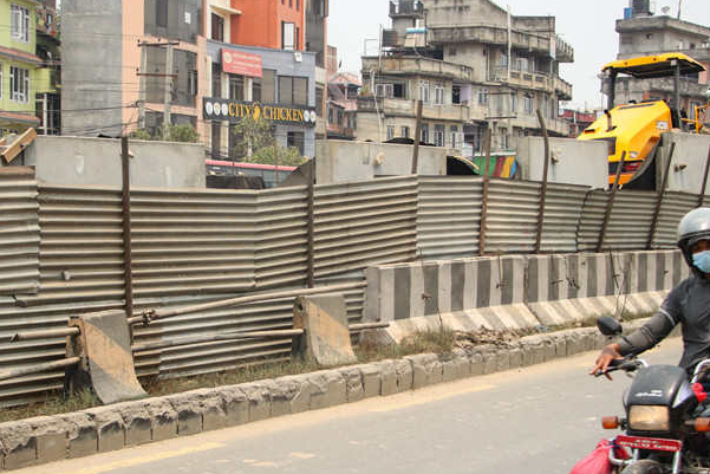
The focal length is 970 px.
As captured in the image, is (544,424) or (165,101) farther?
(165,101)

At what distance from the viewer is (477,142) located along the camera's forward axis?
77.4 m

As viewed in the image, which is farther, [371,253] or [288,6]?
[288,6]

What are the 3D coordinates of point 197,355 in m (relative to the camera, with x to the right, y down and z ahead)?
(-1.42, 1.07, 8.71)

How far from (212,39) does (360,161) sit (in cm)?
5173

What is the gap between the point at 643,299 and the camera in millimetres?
15220

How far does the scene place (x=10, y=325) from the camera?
7.32 m

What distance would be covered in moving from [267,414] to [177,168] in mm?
4035

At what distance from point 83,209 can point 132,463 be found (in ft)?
7.44

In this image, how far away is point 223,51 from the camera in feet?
198

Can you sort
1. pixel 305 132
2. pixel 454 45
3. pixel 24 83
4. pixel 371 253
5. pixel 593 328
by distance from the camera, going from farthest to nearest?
pixel 454 45, pixel 305 132, pixel 24 83, pixel 593 328, pixel 371 253

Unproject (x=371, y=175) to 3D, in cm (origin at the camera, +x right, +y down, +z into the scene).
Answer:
(22, -82, 1316)

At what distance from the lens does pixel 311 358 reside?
9.32 meters

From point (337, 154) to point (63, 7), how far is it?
46.1m

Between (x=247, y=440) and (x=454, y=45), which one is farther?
(x=454, y=45)

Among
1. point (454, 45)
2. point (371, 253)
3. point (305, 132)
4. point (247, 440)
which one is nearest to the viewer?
point (247, 440)

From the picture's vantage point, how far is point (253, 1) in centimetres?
6644

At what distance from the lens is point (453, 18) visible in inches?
3063

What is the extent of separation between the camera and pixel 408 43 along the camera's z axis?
3029 inches

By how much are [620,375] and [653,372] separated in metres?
6.29

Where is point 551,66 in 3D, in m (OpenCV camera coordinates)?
(16.00, -13.90, 81.12)

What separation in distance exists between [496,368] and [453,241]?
1965 mm

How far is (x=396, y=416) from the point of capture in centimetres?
843
